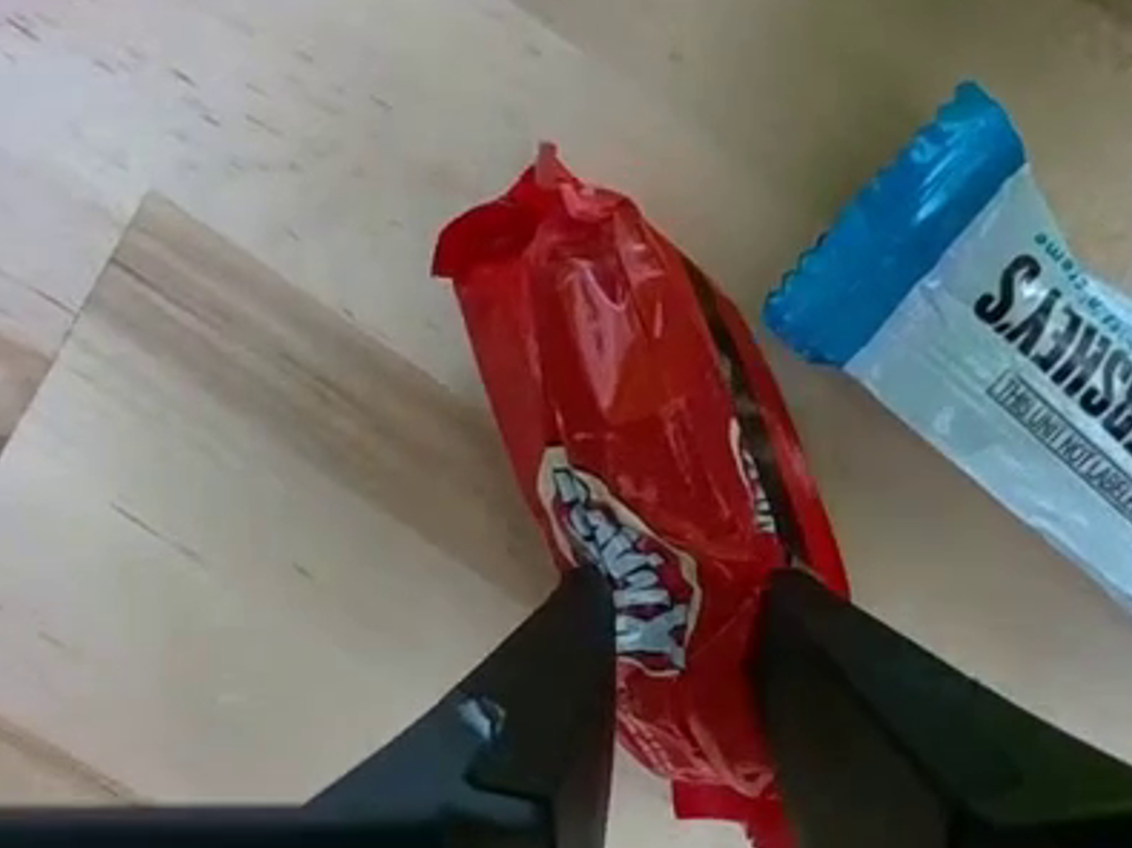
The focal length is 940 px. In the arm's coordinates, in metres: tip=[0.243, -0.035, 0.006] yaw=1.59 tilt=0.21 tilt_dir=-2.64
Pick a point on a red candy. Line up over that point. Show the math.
Red candy: pixel (643, 422)
Where the gripper would land: (705, 616)
Offset right in the picture ≈ -0.007 m
Offset up in the picture ≈ 0.024 m
Picture right, in the arm's axes = (cos(yaw), sin(yaw)) = (cos(1.59), sin(1.59)) = (-0.019, 1.000)
Picture up, in the arm's axes = (-sin(yaw), cos(yaw)) = (-1.000, -0.019)
Move = offset right × picture right + offset up × picture up = -0.007 × (-0.019, 1.000) + 0.024 × (-1.000, -0.019) = (-0.024, -0.007) m
Target = tip + move = (0.243, -0.035) + (-0.024, -0.007) = (0.219, -0.042) m
Length of the move = √((-0.024)² + (-0.007)²) = 0.025 m
Lined up before moving (within 0.02 m)? 0.025 ≥ 0.02, so no
